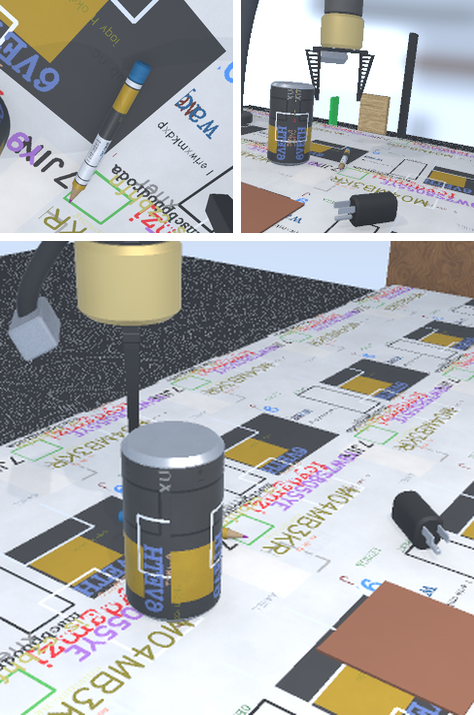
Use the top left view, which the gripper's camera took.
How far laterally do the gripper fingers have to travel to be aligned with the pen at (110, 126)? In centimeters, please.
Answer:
It comes to 1.1 centimeters to the right.
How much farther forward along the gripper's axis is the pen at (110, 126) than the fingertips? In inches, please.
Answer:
3.4 inches or so.
